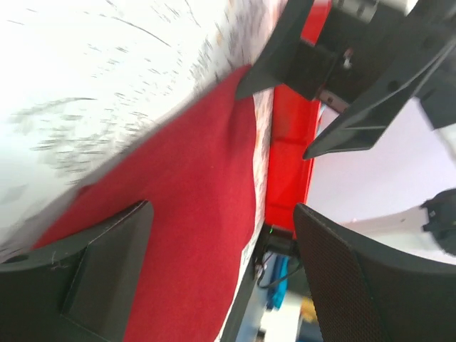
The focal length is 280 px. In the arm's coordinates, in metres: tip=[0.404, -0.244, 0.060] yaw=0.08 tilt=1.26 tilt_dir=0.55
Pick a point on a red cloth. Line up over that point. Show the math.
Red cloth: at (192, 169)
Going straight down, the gripper lands at: (157, 195)
Error right in the picture ≈ 0.040 m
Error up in the picture ≈ 0.001 m
Picture right, in the arm's axes = (cos(yaw), sin(yaw)) = (cos(0.08), sin(0.08)) = (0.997, 0.080)
Picture up, in the arm's axes = (-sin(yaw), cos(yaw)) = (-0.080, 0.997)
Move = error right * picture right + error up * picture up = 0.040 * (0.997, 0.080) + 0.001 * (-0.080, 0.997) = (0.040, 0.004) m
Target = tip + move = (0.404, -0.244) + (0.040, 0.004) = (0.444, -0.240) m
Distance to move = sqrt(0.040^2 + 0.004^2) = 0.040 m
Lined up before the move (within 0.02 m)? 0.040 >= 0.02, so no
